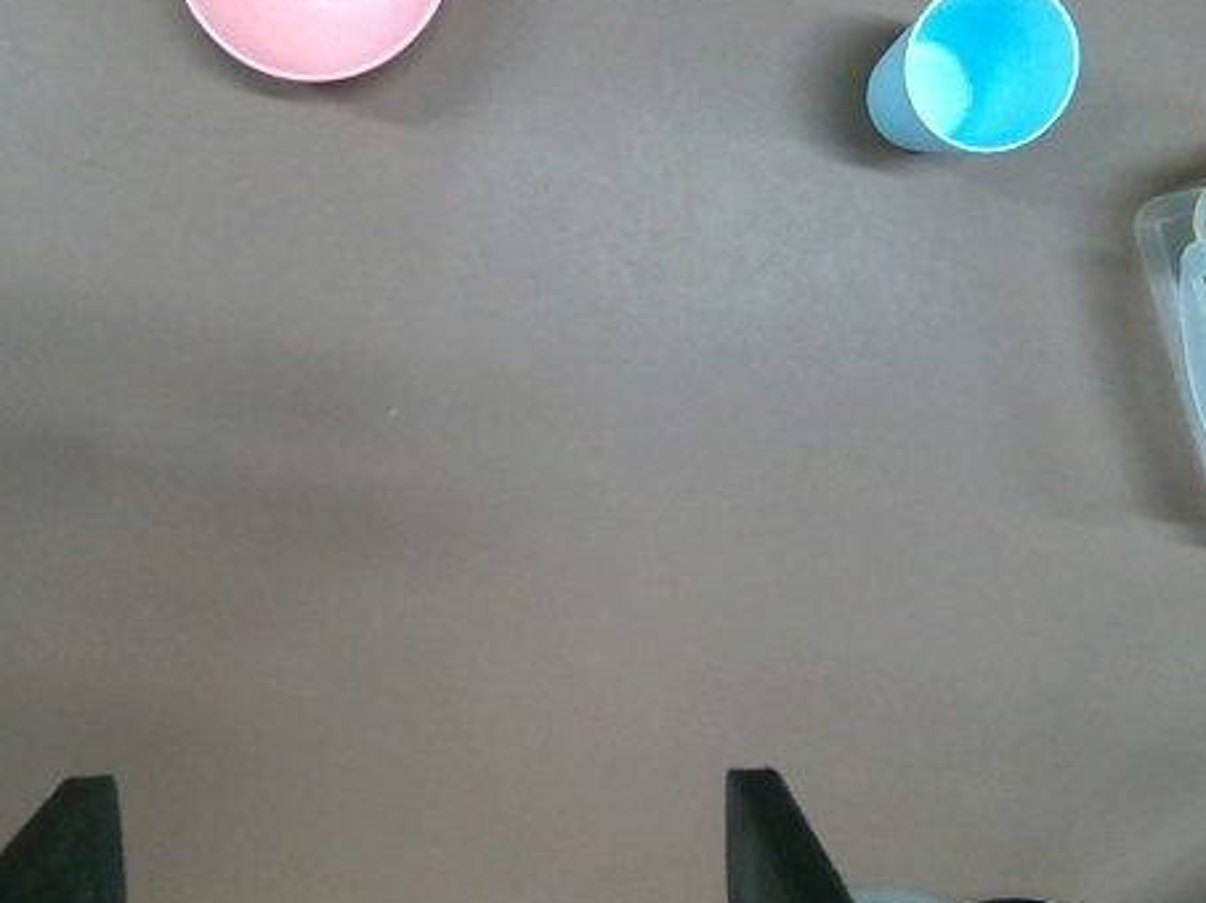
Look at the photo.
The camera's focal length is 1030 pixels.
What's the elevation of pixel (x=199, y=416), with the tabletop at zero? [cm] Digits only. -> 0.0
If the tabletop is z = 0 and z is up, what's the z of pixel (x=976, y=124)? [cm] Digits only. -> 1.8
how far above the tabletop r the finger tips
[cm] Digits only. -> 39.2
